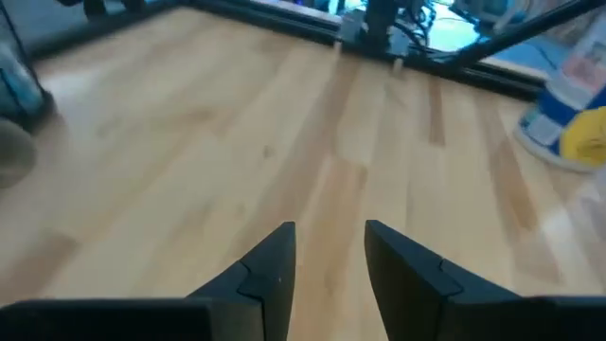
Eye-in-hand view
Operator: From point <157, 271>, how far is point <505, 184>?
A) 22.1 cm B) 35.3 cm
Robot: B)
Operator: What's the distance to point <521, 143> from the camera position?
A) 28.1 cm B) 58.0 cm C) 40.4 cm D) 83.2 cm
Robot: C)
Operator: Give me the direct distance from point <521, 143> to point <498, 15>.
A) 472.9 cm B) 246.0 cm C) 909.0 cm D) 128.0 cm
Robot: B)
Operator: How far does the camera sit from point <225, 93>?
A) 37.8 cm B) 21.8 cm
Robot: A)
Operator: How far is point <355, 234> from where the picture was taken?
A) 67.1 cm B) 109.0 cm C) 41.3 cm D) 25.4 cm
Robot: D)
